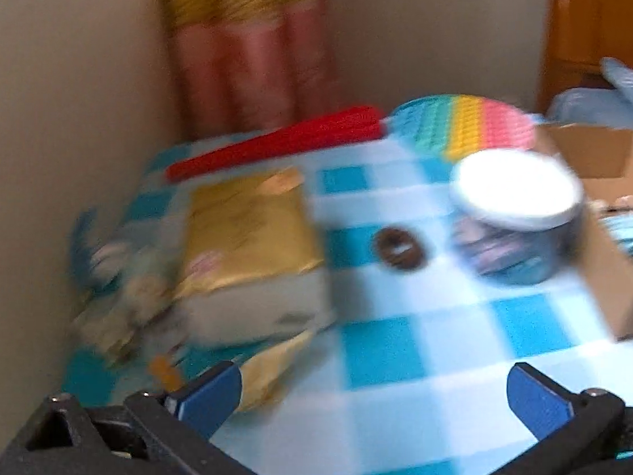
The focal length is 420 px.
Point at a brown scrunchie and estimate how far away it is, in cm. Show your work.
Position in the image: (396, 247)
Opposite edges: (380, 229), (417, 267)
Span in pixels = sqrt((417 - 380)^2 + (267 - 229)^2) = 53 px
Actual span: about 4.5 cm
Depth = focal length * actual span / span in pixels = 420 * 4.5 / 53 = 35.7 cm
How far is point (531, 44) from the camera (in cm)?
113.6
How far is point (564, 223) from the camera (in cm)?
29.2
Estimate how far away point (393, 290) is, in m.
0.324
